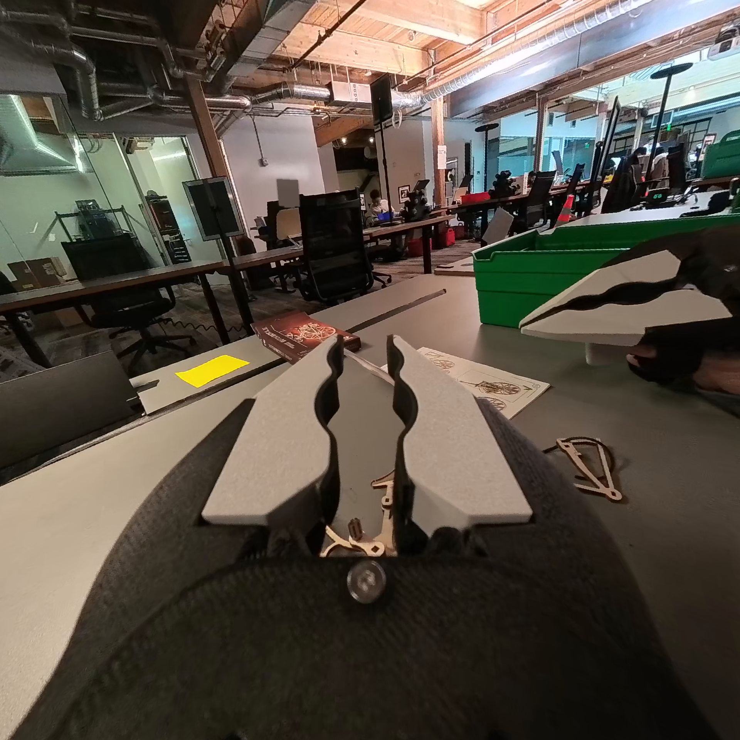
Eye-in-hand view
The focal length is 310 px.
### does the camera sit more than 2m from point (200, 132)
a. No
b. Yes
b

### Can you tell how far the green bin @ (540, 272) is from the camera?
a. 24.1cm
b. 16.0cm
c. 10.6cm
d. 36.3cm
d

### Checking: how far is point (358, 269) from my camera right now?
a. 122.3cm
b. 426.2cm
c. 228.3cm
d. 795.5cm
c

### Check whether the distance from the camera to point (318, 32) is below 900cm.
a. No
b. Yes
b

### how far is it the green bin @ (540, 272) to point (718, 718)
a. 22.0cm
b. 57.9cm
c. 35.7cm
c

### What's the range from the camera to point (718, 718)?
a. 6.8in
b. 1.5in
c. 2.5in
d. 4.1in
d

